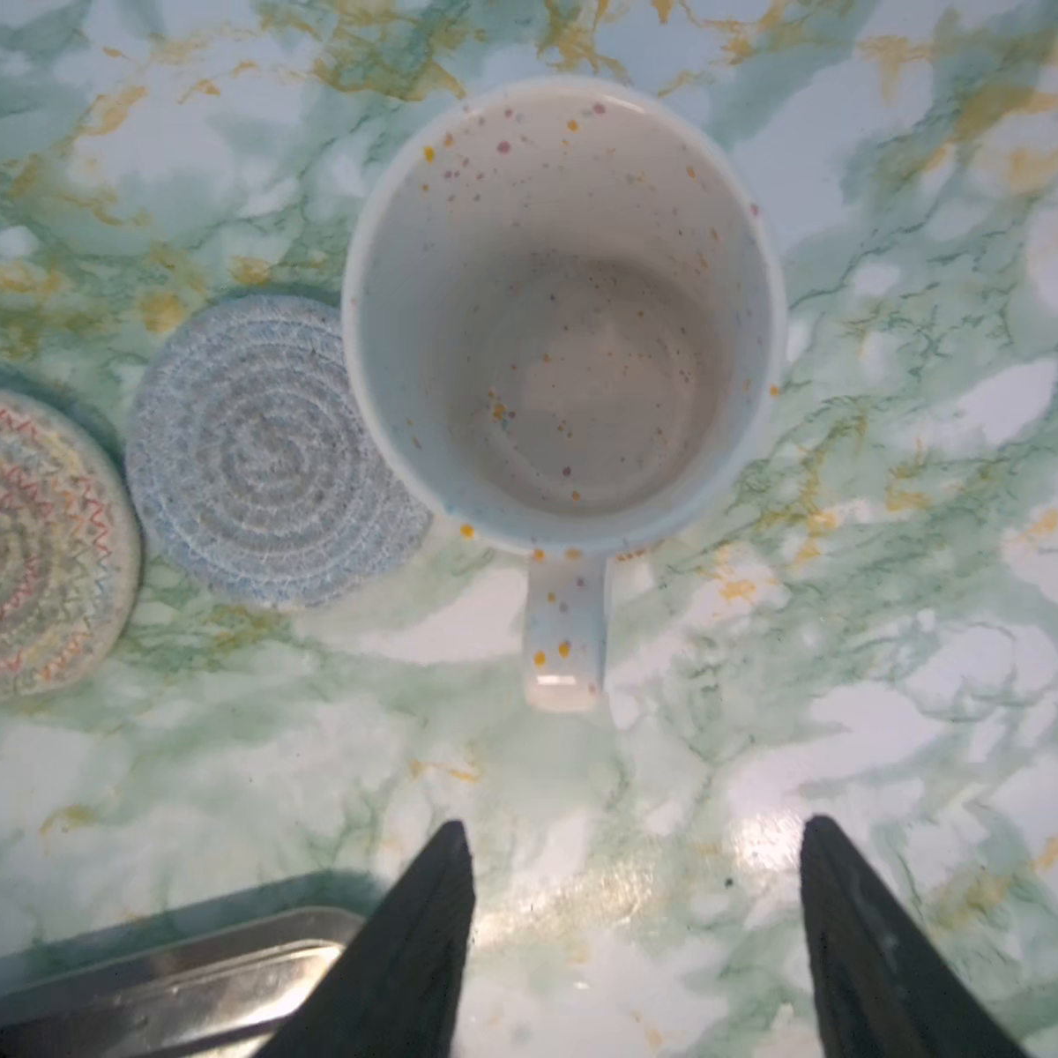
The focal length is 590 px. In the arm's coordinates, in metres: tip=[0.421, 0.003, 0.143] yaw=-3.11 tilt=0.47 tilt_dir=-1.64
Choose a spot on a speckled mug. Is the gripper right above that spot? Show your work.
Speckled mug: pixel (566, 320)
Spot straight below the gripper: (603, 663)
Offset right in the image ≈ -0.014 m
Offset up in the image ≈ 0.115 m
Image right, in the arm's axes = (cos(yaw), sin(yaw)) = (cos(-3.11), sin(-3.11)) = (-1.000, -0.032)
Image up, in the arm's axes = (-sin(yaw), cos(yaw)) = (0.032, -1.000)
Move = offset right × image right + offset up × image up = -0.014 × (-1.000, -0.032) + 0.115 × (0.032, -1.000) = (0.018, -0.115) m
Target = tip + move = (0.421, 0.003) + (0.018, -0.115) = (0.439, -0.112) m
Distance to move = √(0.018² + (-0.115)²) = 0.116 m
Lined up (within 0.02 m)? 0.116 ≥ 0.02, so no
